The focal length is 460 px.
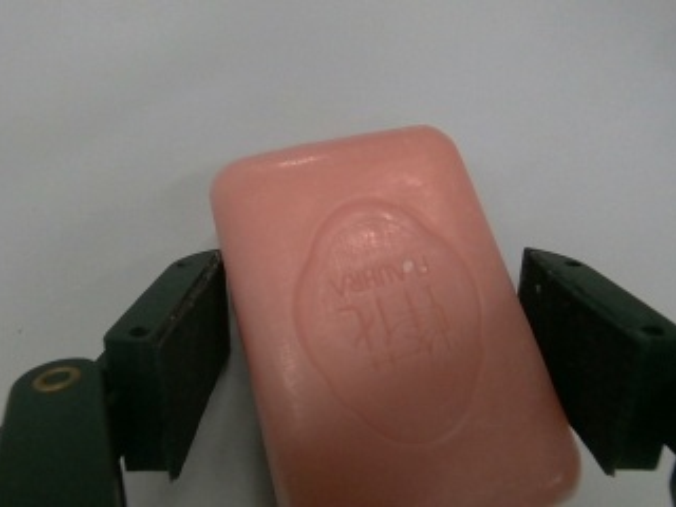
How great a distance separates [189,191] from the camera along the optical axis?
0.376 ft

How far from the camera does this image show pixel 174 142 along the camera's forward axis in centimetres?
11.8

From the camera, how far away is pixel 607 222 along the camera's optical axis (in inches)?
4.87

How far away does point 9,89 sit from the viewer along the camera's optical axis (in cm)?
11.8

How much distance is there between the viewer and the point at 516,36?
140mm

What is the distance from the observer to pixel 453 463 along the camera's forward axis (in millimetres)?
68

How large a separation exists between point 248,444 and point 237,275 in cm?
4.0

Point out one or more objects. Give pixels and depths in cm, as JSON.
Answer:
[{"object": "white table cover", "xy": [36, 127], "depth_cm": 11.6}, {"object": "pink soap bar", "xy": [389, 326], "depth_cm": 8.1}]

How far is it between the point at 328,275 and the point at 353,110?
62 millimetres

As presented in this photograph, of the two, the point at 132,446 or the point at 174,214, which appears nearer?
the point at 132,446

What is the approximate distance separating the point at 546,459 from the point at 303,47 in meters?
0.117

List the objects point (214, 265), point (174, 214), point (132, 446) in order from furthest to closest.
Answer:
point (174, 214)
point (214, 265)
point (132, 446)

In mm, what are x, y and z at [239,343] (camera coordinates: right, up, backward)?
(-20, -18, -93)

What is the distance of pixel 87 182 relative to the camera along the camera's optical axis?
0.112 metres

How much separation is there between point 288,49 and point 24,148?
75 mm

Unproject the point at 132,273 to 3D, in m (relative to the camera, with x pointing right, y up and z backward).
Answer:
(-0.049, -0.005, -0.107)

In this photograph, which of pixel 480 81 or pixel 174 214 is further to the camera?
pixel 480 81

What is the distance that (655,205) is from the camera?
12.7 centimetres
